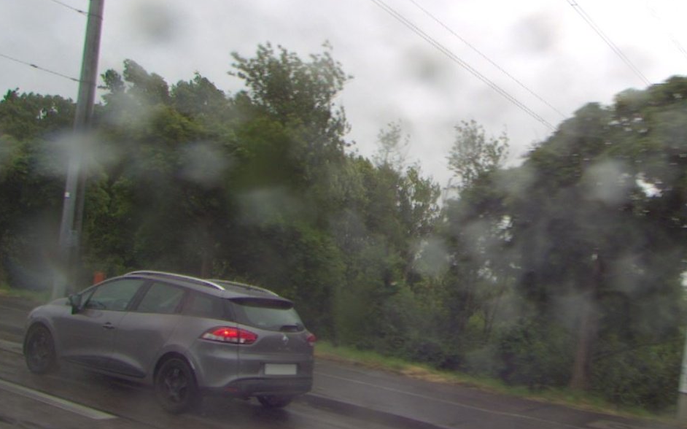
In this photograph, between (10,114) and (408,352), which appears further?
(10,114)

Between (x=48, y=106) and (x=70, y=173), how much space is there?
38.5 m

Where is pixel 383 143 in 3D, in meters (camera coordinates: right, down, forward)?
(1.26, -2.05, 22.21)

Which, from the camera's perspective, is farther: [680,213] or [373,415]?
[680,213]

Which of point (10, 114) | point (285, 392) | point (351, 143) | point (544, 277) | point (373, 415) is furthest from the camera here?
point (10, 114)

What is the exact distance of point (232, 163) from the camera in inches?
601

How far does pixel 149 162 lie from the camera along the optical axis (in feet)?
49.5

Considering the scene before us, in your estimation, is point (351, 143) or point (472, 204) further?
point (351, 143)

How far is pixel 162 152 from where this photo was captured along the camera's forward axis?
605 inches

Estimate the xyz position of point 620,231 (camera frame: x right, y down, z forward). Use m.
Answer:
(4.01, 0.22, 10.02)

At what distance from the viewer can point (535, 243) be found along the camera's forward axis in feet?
38.4

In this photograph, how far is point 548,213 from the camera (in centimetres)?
1134

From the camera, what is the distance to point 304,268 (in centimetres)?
1702

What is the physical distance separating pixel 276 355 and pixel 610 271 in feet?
20.0

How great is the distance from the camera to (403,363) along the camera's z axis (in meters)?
13.1

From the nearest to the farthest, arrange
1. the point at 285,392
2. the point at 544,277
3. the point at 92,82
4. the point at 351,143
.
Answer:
the point at 285,392, the point at 544,277, the point at 92,82, the point at 351,143

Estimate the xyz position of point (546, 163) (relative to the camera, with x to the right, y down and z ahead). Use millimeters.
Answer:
(2922, -705, 10180)

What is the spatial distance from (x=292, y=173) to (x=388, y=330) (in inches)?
170

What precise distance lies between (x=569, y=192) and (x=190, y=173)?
8.30m

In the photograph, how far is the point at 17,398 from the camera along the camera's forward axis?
7.84 meters

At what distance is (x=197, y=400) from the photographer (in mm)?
7644

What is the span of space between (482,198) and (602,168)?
3.01 meters

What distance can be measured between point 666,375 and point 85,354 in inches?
438
